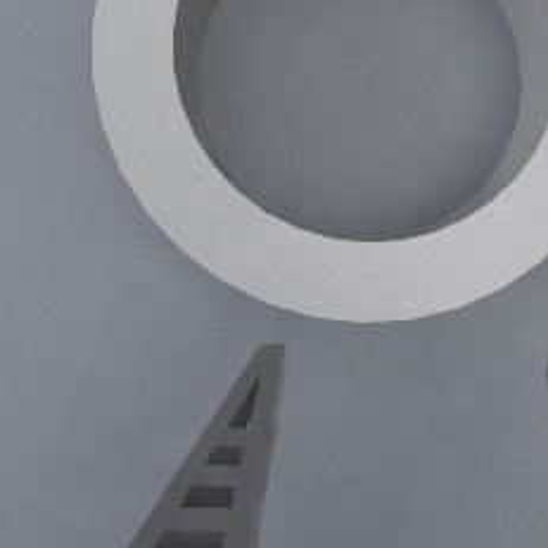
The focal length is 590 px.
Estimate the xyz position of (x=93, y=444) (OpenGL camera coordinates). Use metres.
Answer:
(-0.038, -0.036, -0.143)

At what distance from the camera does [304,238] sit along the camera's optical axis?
0.112 metres

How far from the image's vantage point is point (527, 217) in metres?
0.109

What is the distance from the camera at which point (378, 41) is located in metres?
0.131

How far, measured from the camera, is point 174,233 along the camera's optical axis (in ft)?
0.374

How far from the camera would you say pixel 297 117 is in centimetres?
13.4

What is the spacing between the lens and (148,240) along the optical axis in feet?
0.456

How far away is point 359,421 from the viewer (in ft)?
0.454

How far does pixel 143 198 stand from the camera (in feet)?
0.374

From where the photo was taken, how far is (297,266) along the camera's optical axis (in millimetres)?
113
